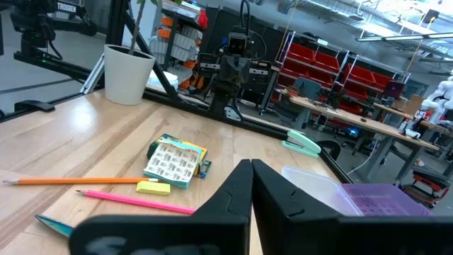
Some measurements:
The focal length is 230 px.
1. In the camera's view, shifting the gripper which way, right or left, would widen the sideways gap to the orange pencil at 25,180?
right
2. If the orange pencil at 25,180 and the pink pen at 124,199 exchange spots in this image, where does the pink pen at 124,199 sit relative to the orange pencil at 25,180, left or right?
left
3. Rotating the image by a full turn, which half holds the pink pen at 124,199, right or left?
left
